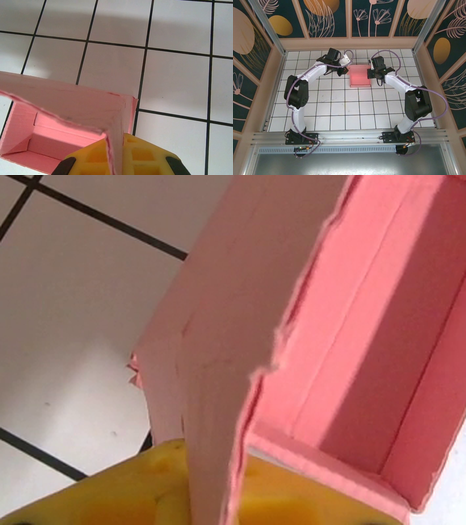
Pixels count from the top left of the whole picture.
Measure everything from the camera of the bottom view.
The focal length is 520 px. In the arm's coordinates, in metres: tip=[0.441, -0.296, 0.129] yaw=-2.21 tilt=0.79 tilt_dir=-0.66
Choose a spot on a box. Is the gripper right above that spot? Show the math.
Box: pixel (412, 304)
Where the gripper would land: (185, 465)
Error right in the picture ≈ 0.097 m
Error up in the picture ≈ 0.065 m
Picture right, in the arm's axes = (cos(yaw), sin(yaw)) = (cos(-2.21), sin(-2.21)) = (-0.597, -0.803)
Picture up, in the arm's axes = (-sin(yaw), cos(yaw)) = (0.803, -0.597)
Move = error right × picture right + error up × picture up = 0.097 × (-0.597, -0.803) + 0.065 × (0.803, -0.597) = (-0.006, -0.117) m
Goal = tip + move = (0.441, -0.296) + (-0.006, -0.117) = (0.435, -0.413) m
Distance to move = √((-0.006)² + (-0.117)²) = 0.117 m
Lined up (within 0.02 m)? 0.117 ≥ 0.02, so no
